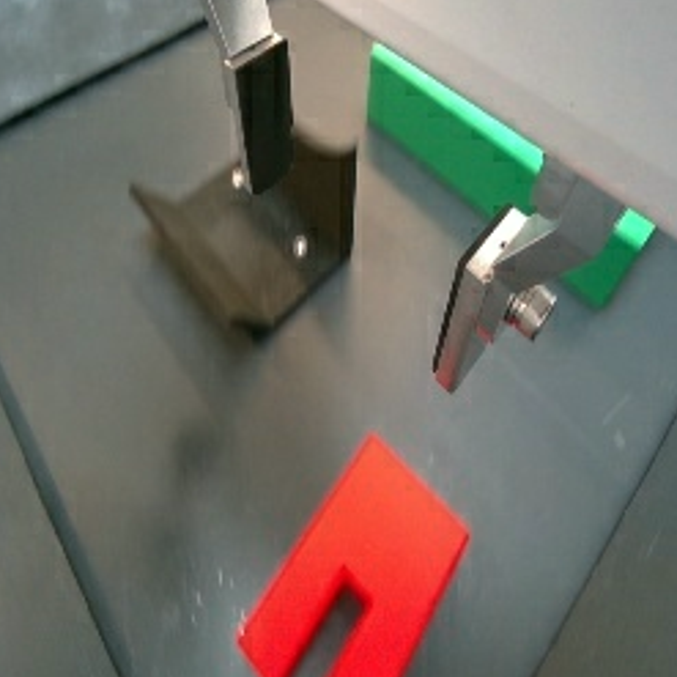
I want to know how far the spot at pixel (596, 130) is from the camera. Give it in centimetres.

The spot at pixel (596, 130) sits about 6.2 cm away.

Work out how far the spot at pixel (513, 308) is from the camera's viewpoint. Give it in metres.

That's 0.117 m.

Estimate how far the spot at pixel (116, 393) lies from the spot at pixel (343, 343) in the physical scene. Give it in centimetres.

About 14.6 cm apart.

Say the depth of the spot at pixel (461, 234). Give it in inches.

Close to 13.0 in.

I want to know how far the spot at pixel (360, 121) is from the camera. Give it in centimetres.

Estimated at 38.9 cm.

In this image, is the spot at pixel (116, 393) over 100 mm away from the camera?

Yep

